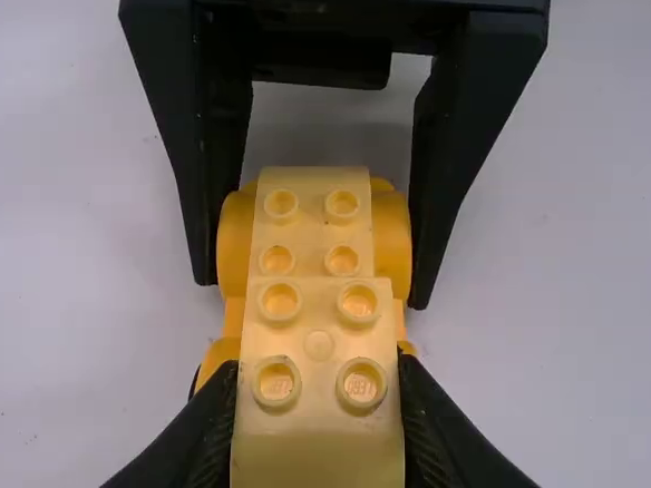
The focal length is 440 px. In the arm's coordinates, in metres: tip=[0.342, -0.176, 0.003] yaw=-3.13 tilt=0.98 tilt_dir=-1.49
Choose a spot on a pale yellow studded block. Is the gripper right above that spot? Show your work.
Pale yellow studded block: at (319, 443)
Going straight down, the gripper lands at: (319, 382)
Gap right in the picture ≈ 0.001 m
Gap up in the picture ≈ -0.012 m
Picture right, in the arm's axes = (cos(yaw), sin(yaw)) = (cos(-3.13), sin(-3.13)) = (-1.000, -0.012)
Picture up, in the arm's axes = (-sin(yaw), cos(yaw)) = (0.012, -1.000)
Move = gap right * picture right + gap up * picture up = 0.001 * (-1.000, -0.012) + (-0.012) * (0.012, -1.000) = (-0.001, 0.012) m
New position = tip + move = (0.342, -0.176) + (-0.001, 0.012) = (0.341, -0.164) m
Distance to move = sqrt((-0.001)^2 + 0.012^2) = 0.012 m
Lined up (within 0.02 m)? 0.012 < 0.02, so yes
